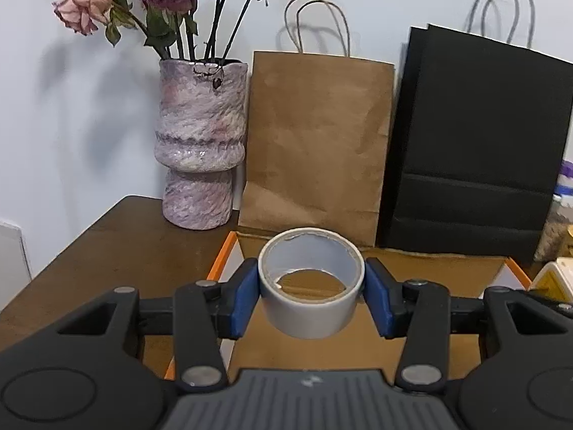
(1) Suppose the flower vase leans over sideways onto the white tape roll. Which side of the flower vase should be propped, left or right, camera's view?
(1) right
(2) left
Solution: (1)
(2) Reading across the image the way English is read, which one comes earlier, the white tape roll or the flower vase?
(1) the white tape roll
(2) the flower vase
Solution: (2)
